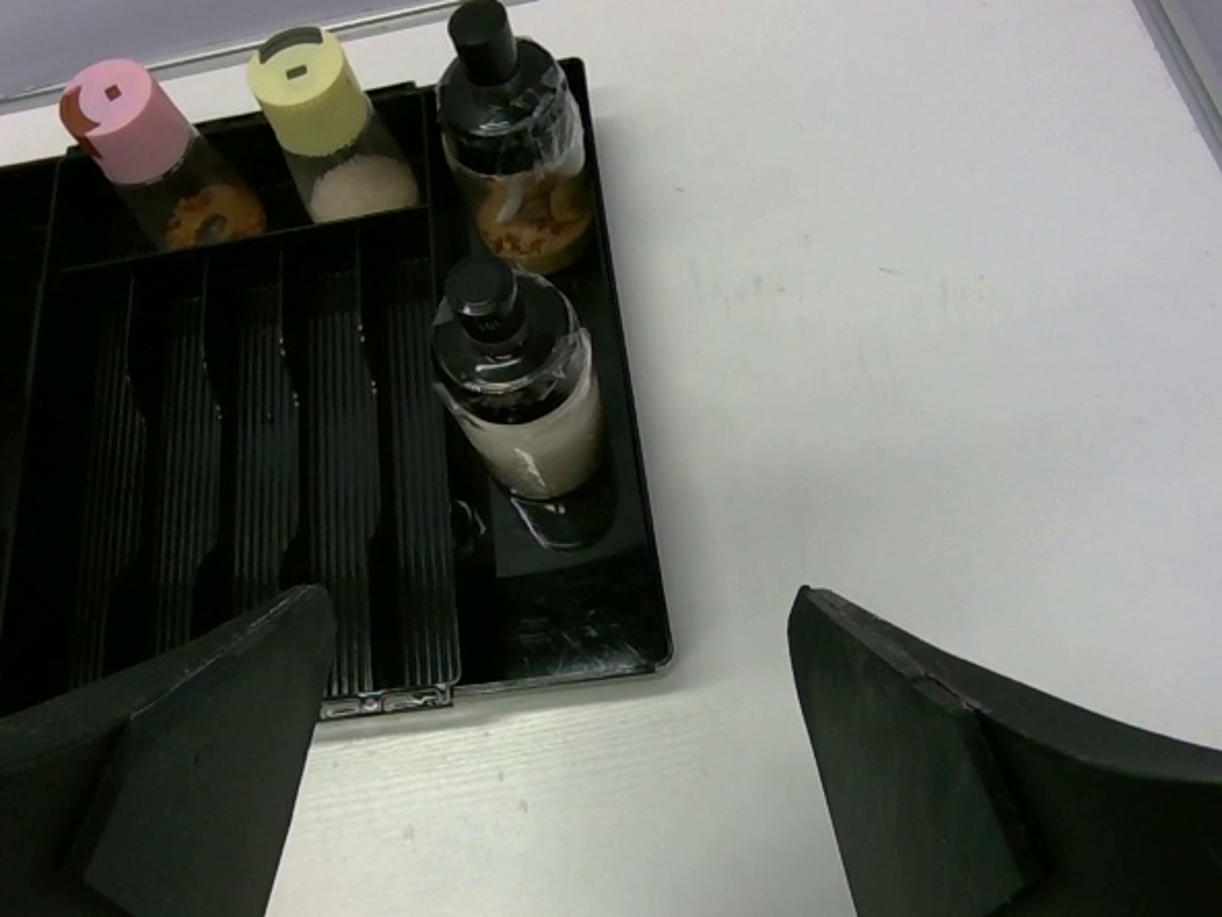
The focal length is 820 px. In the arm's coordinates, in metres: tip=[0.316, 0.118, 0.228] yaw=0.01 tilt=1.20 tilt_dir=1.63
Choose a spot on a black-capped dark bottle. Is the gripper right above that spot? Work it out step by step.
Black-capped dark bottle: pixel (505, 134)
Spot straight below the gripper: (627, 706)
Gap right in the image ≈ -0.039 m
Gap up in the image ≈ 0.228 m
Image right, in the arm's axes = (cos(yaw), sin(yaw)) = (cos(0.01), sin(0.01)) = (1.000, 0.010)
Image up, in the arm's axes = (-sin(yaw), cos(yaw)) = (-0.010, 1.000)
Move = gap right × image right + gap up × image up = -0.039 × (1.000, 0.010) + 0.228 × (-0.010, 1.000) = (-0.041, 0.228) m
New position = tip + move = (0.316, 0.118) + (-0.041, 0.228) = (0.275, 0.346) m
Distance to move = √((-0.041)² + 0.228²) = 0.232 m
Lined up (within 0.02 m)? 0.232 ≥ 0.02, so no
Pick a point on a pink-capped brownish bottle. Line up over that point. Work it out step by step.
Pink-capped brownish bottle: pixel (132, 139)
Spot straight below the gripper: (627, 706)
Gap right in the image ≈ -0.217 m
Gap up in the image ≈ 0.252 m
Image right, in the arm's axes = (cos(yaw), sin(yaw)) = (cos(0.01), sin(0.01)) = (1.000, 0.010)
Image up, in the arm's axes = (-sin(yaw), cos(yaw)) = (-0.010, 1.000)
Move = gap right × image right + gap up × image up = -0.217 × (1.000, 0.010) + 0.252 × (-0.010, 1.000) = (-0.220, 0.250) m
New position = tip + move = (0.316, 0.118) + (-0.220, 0.250) = (0.096, 0.368) m
Distance to move = √((-0.220)² + 0.250²) = 0.333 m
Lined up before moving (within 0.02 m)? 0.333 ≥ 0.02, so no
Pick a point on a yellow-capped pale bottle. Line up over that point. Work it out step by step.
Yellow-capped pale bottle: pixel (322, 122)
Spot straight below the gripper: (627, 706)
Gap right in the image ≈ -0.127 m
Gap up in the image ≈ 0.256 m
Image right, in the arm's axes = (cos(yaw), sin(yaw)) = (cos(0.01), sin(0.01)) = (1.000, 0.010)
Image up, in the arm's axes = (-sin(yaw), cos(yaw)) = (-0.010, 1.000)
Move = gap right × image right + gap up × image up = -0.127 × (1.000, 0.010) + 0.256 × (-0.010, 1.000) = (-0.130, 0.255) m
New position = tip + move = (0.316, 0.118) + (-0.130, 0.255) = (0.186, 0.373) m
Distance to move = √((-0.130)² + 0.255²) = 0.286 m
Lined up before moving (within 0.02 m)? 0.286 ≥ 0.02, so no
